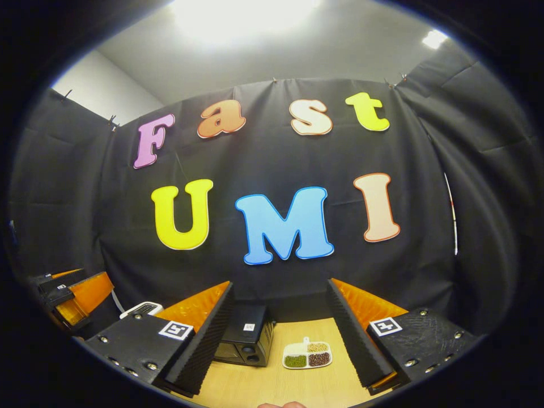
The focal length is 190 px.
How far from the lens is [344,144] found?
2.229 feet

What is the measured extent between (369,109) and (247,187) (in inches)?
29.35

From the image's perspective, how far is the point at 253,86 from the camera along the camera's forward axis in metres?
0.80

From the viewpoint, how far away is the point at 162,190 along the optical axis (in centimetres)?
71.8

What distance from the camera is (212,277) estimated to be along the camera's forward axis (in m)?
0.67

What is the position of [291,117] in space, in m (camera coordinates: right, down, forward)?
(0.085, -0.443, 0.728)

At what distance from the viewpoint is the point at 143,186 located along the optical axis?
2.345 ft

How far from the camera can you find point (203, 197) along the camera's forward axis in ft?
2.31

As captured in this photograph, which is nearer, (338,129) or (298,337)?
(298,337)

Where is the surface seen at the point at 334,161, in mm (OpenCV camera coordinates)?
(247, -193, 673)

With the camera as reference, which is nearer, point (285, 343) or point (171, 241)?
point (285, 343)

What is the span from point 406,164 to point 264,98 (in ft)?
2.49

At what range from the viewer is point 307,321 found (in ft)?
2.04

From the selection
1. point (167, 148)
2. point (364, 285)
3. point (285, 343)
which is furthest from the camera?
point (167, 148)

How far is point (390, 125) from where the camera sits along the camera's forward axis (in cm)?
67.1

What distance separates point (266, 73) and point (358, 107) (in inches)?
53.07

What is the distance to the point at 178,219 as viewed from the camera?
0.71m

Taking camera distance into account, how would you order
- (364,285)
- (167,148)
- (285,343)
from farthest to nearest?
1. (167,148)
2. (364,285)
3. (285,343)

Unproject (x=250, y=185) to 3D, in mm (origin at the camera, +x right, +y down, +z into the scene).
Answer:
(-82, -83, 692)

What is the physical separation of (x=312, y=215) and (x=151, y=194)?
0.72m

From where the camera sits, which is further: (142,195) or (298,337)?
(142,195)

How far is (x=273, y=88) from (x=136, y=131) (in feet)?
2.69

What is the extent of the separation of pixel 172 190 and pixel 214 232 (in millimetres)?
290
